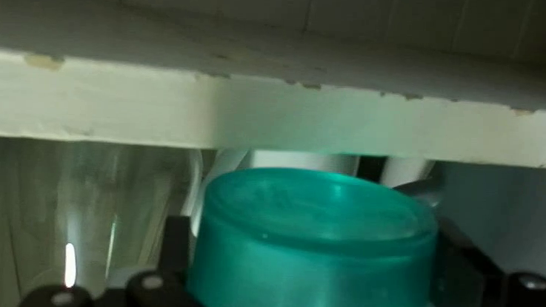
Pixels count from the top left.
Is the spot at pixel (250, 78) in excess of 30 cm from the lens? (Y/N)
Answer: N.
Of the two, the spot at pixel (192, 183) and the spot at pixel (392, 34), which is closest to the camera?
Answer: The spot at pixel (192, 183).
Estimate the distance from the camera to the spot at pixel (144, 255). I need it in centimetres.
Answer: 24.2 cm.
How far is the spot at pixel (307, 217) from where the picture was taken? I need it in centimetres.
Answer: 15.3 cm.
Give me the depth of the spot at pixel (518, 263). I need it in centimetres.
Answer: 25.9 cm.
i need the depth for the spot at pixel (165, 106)
I need it in centimetres.
Answer: 14.1 cm.
Give me the direct distance from the spot at pixel (307, 217) to the spot at pixel (144, 255). I need it in centimetres.
Answer: 11.6 cm.
